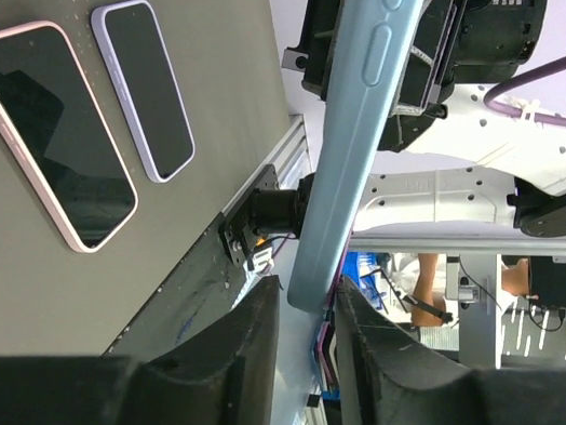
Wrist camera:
Query: Okay, the spot at (x=368, y=240) versus the spot at (x=178, y=22): which one's closer to the camera?
Result: In the comparison between the spot at (x=368, y=240) and the spot at (x=178, y=22), the closer to the camera is the spot at (x=178, y=22).
Query: Tell me which of the spot at (x=277, y=421) and the spot at (x=422, y=129) is more distant from the lens.
Result: In terms of distance to the camera, between the spot at (x=277, y=421) and the spot at (x=422, y=129) the larger belongs to the spot at (x=277, y=421).
Query: Measure the straight-line distance from the spot at (x=277, y=421) to the spot at (x=178, y=22). [m]
Result: From the spot at (x=277, y=421) to the spot at (x=178, y=22) it is 0.615 metres.
Query: Is the spot at (x=304, y=350) more remote from the camera than the spot at (x=267, y=15)?
Result: Yes.
Query: In this picture, how far from the camera is the spot at (x=469, y=182) (m)?
Result: Relative to the camera, the spot at (x=469, y=182) sits at a depth of 0.477 metres.
Query: need distance the spot at (x=304, y=350) to the spot at (x=422, y=129)
[m]
Result: Measured in 3D, the distance from the spot at (x=304, y=350) to the spot at (x=422, y=129) is 0.630 metres.
Query: what is distance between the spot at (x=469, y=182) and the spot at (x=267, y=15)
[m]
Result: The spot at (x=469, y=182) and the spot at (x=267, y=15) are 0.430 metres apart.
